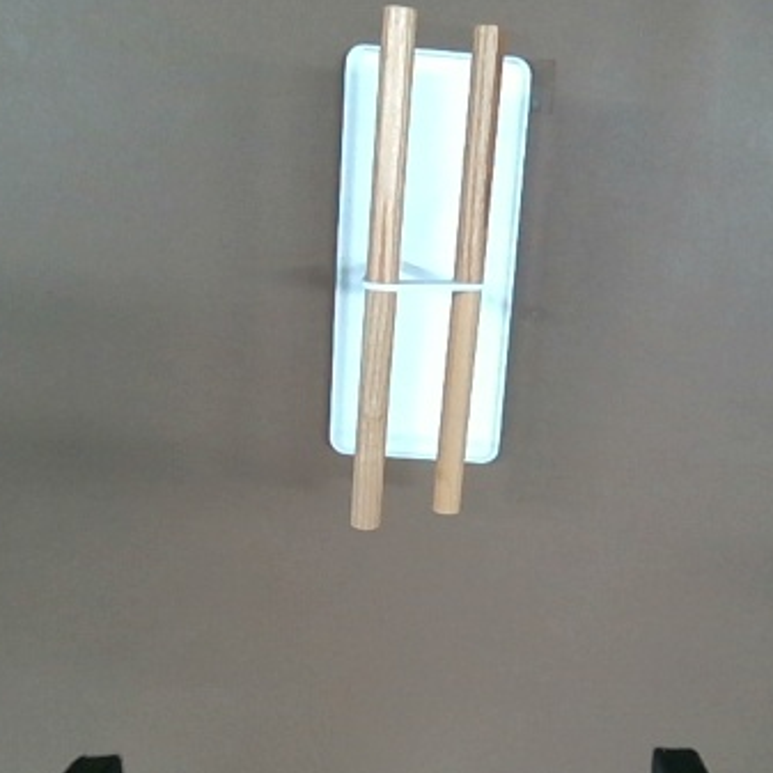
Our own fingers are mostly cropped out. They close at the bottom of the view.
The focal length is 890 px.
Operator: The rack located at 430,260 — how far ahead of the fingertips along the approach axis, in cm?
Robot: 33.8
